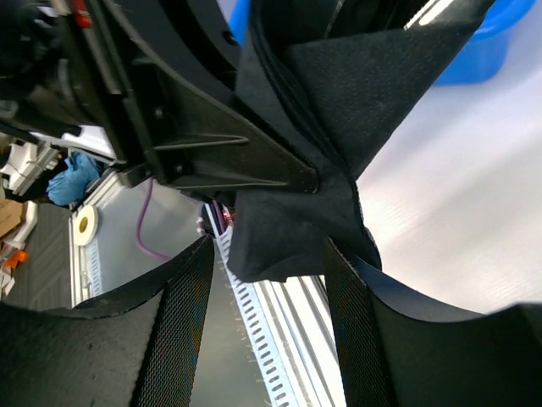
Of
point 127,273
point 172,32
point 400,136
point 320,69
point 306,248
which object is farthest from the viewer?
point 127,273

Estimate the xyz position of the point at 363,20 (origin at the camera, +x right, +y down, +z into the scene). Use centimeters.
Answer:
(3.1, -6.1, 11.1)

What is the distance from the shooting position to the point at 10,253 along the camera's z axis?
10.627ft

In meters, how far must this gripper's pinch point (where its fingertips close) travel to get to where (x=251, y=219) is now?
0.023

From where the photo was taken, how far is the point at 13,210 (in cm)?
338.7

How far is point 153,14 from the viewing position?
0.136 metres

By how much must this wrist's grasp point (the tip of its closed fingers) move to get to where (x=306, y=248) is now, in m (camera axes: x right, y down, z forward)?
(0.019, 0.004, 0.014)

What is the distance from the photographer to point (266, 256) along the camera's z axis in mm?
174

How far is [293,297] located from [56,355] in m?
0.425

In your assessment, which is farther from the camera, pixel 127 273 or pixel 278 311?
pixel 127 273

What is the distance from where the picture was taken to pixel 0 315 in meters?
0.039

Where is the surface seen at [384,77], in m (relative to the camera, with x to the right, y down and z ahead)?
(0.036, -0.040, 0.106)

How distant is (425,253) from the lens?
373 mm

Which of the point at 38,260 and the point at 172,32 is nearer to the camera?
the point at 172,32

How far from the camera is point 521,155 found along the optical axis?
0.344 metres

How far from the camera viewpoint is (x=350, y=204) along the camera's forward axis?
144 mm

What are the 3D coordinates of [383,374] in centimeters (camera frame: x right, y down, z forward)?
(2.3, 3.6, 6.8)

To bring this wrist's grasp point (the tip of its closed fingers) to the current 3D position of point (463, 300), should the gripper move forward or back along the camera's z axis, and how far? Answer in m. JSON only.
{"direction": "forward", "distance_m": 0.189}

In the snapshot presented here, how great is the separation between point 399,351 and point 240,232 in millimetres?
126

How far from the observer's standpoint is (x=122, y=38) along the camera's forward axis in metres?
0.138

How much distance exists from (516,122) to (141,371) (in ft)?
1.400

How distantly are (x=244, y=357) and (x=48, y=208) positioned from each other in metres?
3.427

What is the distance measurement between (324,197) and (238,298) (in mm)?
398

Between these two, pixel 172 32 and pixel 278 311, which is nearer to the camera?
pixel 172 32

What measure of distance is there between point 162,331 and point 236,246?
103 mm

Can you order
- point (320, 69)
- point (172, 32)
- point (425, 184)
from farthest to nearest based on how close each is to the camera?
point (425, 184) → point (172, 32) → point (320, 69)

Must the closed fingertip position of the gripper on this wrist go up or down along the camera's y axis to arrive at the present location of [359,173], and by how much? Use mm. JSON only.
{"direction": "up", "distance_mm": 31}
